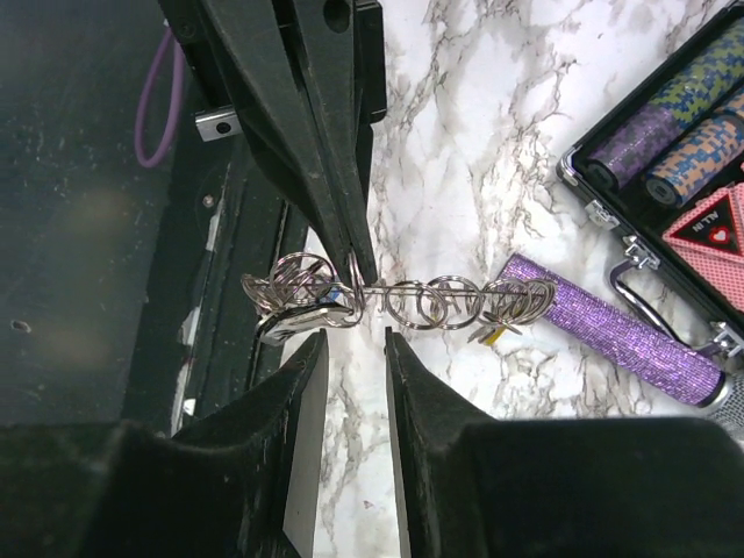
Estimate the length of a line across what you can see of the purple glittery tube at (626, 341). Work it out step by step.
Real span ≈ 18.4 cm
Opposite edges: (503, 270), (714, 392)
Span in the image = √((714 − 503)² + (392 − 270)²) = 244 px
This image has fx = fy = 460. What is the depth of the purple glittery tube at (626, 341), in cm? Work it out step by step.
Distance from the camera = focal length × real span / span in the image = 460 × 18.4 / 244 = 34.7 cm
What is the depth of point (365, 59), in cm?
17.2
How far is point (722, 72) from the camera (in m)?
0.364
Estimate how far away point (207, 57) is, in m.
0.164
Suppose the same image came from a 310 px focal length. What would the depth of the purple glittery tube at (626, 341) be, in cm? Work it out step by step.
Distance from the camera = focal length × real span / span in the image = 310 × 18.4 / 244 = 23.4 cm
